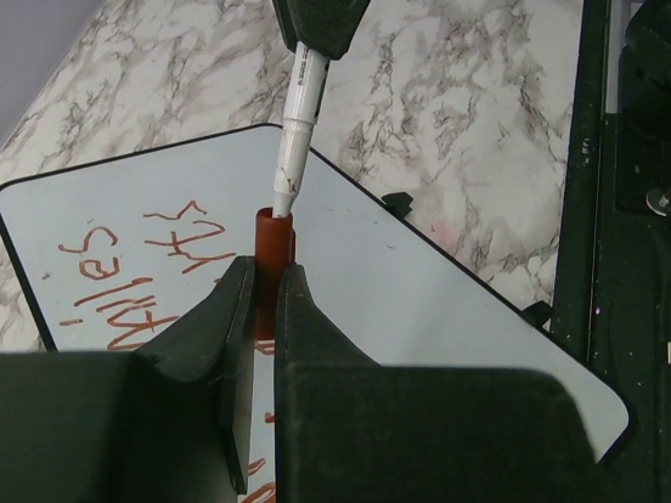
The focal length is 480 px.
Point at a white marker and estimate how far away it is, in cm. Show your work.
Pixel: (310, 66)
Opposite edges: (279, 216), (313, 51)
Apparent span = √((313 - 279)² + (216 - 51)²) = 168 px
True span ≈ 4.6 cm
Depth = focal length · true span / apparent span = 480 · 4.6 / 168 = 13.1 cm
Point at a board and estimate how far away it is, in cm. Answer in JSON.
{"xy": [118, 242], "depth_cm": 36.2}
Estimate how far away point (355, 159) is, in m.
0.510
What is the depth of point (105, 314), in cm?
30.9
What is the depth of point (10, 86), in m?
0.686
